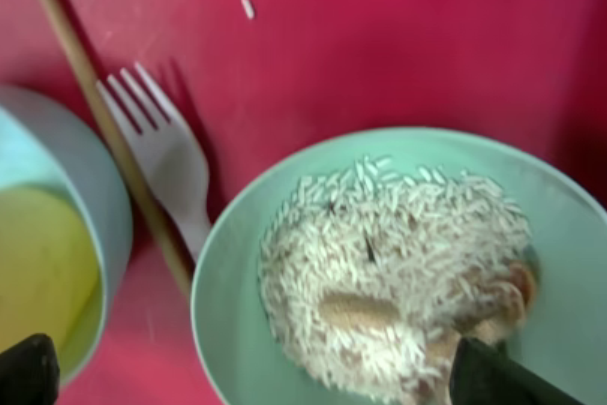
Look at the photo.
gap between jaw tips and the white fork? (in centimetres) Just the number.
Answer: 9.7
